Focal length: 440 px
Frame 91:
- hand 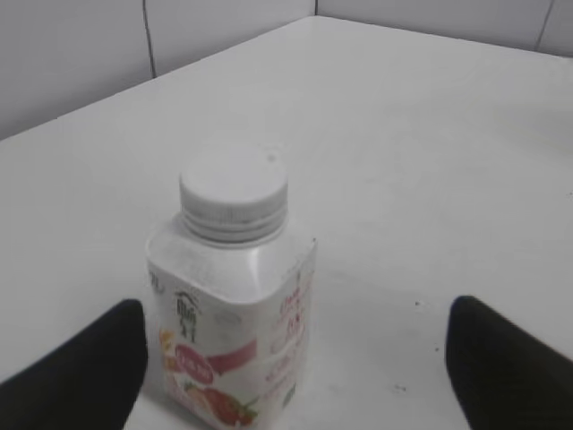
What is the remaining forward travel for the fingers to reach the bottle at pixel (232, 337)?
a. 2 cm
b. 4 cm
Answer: b.
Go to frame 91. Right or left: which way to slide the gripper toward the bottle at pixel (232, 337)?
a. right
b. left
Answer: b.
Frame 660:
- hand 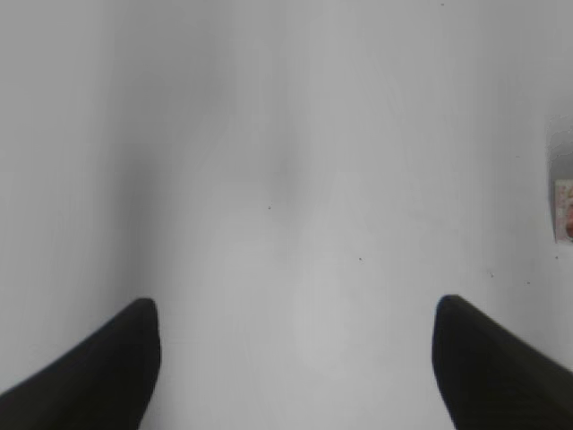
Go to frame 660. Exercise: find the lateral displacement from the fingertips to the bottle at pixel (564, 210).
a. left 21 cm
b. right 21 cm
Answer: b.
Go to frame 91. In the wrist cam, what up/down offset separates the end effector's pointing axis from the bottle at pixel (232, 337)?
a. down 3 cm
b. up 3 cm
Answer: a.
